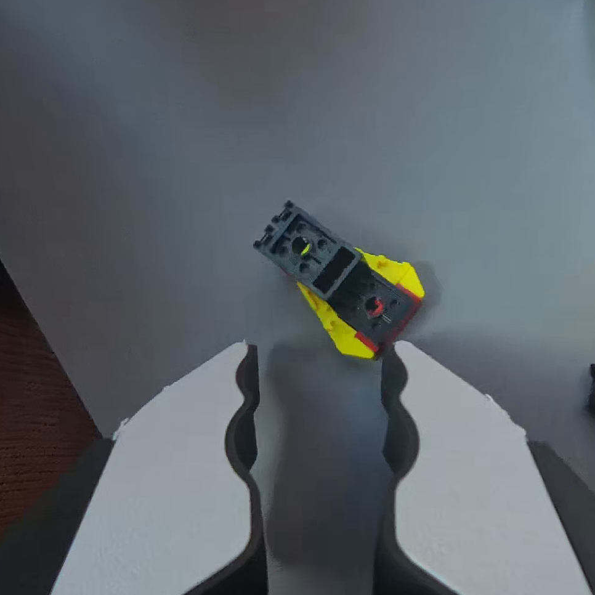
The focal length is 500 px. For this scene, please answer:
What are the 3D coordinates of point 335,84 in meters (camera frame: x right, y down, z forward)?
(0.012, -0.064, 0.170)

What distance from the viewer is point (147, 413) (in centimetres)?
9.7

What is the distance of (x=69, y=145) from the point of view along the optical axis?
0.623ft

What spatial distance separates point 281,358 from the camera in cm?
15.4

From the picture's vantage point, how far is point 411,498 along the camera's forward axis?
0.07m

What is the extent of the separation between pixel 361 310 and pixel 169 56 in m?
0.11

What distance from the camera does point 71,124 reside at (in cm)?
19.2

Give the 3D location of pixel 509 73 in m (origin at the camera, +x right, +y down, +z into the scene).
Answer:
(0.062, -0.063, 0.156)

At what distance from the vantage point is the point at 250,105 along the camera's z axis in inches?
6.91

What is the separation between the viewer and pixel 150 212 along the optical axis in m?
0.18

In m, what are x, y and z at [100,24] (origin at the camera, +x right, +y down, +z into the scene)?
(-0.068, -0.090, 0.197)

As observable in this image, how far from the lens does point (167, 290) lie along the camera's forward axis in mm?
168

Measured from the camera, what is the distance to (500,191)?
14.9 cm
